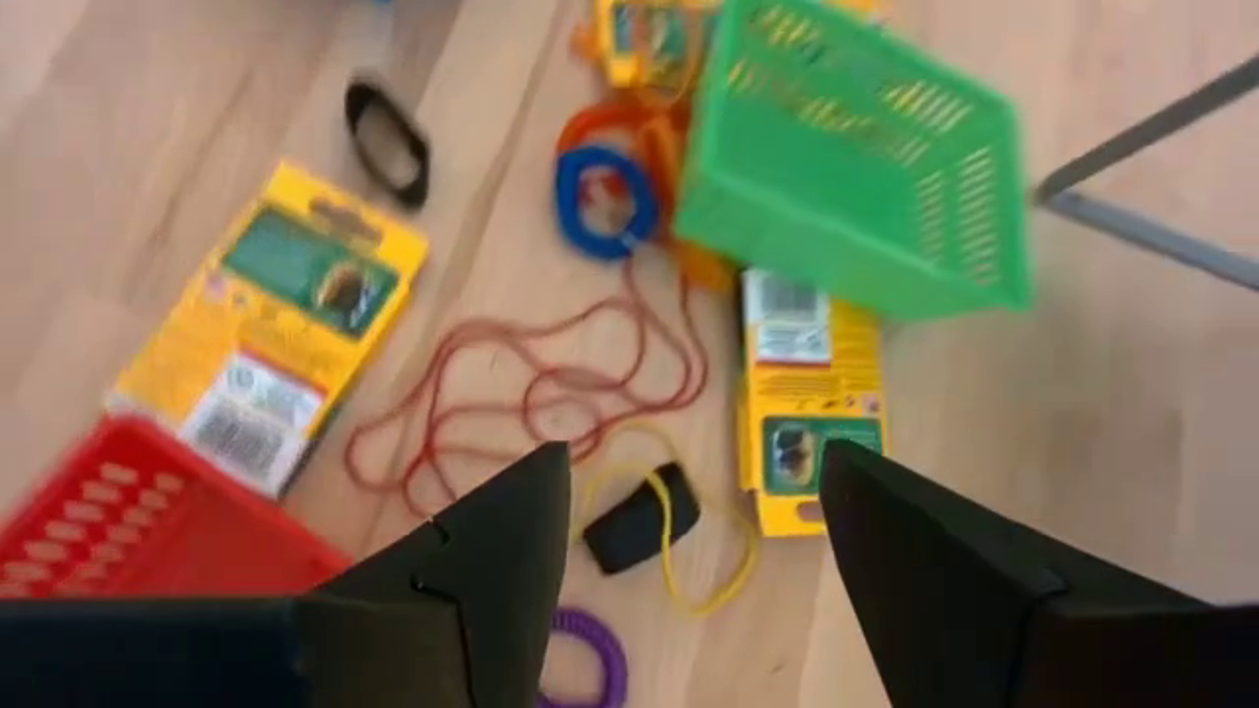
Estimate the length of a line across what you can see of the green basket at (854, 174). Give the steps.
Real size: about 11.3 cm
Edges: (828, 289), (914, 50)
Size in pixels = sqrt((914 - 828)^2 + (289 - 50)^2) = 254 px
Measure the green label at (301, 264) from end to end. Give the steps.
Real size: about 6.1 cm
Edges: (244, 231), (378, 310)
Size in pixels = sqrt((378 - 244)^2 + (310 - 231)^2) = 156 px
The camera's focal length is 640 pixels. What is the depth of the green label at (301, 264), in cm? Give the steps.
Depth = focal length * real size / size in pixels = 640 * 6.1 / 156 = 25.0 cm
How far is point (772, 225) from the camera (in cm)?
23.8
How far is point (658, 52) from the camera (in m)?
0.304
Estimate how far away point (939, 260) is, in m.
0.295
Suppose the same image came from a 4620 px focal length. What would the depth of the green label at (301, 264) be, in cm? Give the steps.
Depth = focal length * real size / size in pixels = 4620 * 6.1 / 156 = 180.7 cm
